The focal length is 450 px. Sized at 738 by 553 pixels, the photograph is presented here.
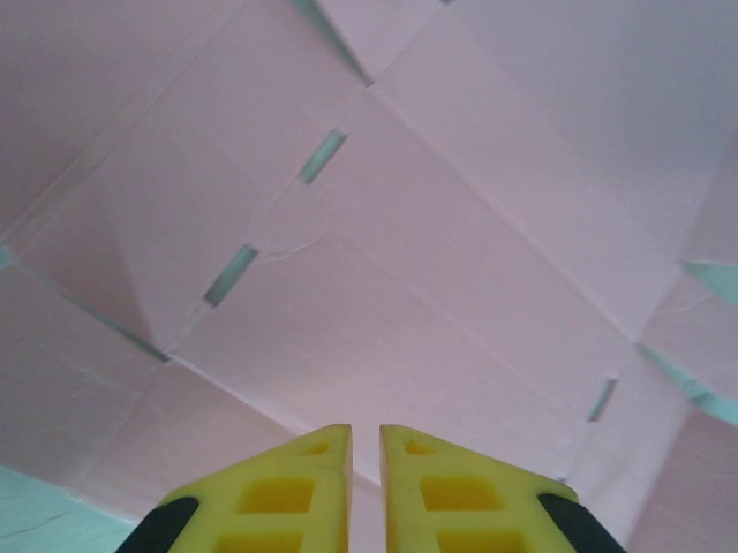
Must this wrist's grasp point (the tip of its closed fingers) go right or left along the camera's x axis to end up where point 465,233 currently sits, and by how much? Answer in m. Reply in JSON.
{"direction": "right", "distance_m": 0.035}

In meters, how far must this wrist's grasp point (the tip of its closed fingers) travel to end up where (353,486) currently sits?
0.06

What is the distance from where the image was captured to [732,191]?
210 mm

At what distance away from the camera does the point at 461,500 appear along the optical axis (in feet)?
0.24

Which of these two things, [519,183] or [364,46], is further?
[519,183]

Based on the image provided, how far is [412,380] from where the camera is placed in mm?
151

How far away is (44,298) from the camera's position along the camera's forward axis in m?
0.11

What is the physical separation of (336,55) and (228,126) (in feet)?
0.13

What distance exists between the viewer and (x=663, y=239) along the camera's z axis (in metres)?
0.19

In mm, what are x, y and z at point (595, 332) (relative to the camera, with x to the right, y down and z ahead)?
(93, 22, 180)

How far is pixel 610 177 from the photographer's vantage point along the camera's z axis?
18.2 centimetres

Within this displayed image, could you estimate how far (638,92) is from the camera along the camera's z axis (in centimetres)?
18.7

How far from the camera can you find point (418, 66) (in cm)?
15.0

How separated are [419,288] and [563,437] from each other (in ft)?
0.28

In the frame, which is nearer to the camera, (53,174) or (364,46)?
(53,174)

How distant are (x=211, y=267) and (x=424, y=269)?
0.07m

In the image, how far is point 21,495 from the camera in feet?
0.37

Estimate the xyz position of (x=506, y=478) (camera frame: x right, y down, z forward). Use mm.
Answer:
(22, 30, 67)

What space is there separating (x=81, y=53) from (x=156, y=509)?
11.3 centimetres

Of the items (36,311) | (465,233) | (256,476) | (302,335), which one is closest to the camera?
(256,476)

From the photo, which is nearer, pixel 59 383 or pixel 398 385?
pixel 59 383

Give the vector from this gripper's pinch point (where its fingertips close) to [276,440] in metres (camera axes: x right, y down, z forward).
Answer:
(-0.027, 0.013, 0.042)

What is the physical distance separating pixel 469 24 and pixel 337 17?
1.93 inches

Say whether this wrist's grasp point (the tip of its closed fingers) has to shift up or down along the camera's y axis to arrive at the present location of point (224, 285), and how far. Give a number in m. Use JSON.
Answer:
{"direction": "up", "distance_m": 0.033}

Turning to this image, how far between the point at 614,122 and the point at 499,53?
59 millimetres

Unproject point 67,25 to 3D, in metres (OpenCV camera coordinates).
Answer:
(-0.075, -0.064, 0.114)

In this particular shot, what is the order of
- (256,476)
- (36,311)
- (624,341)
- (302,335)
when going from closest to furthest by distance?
(256,476), (36,311), (302,335), (624,341)
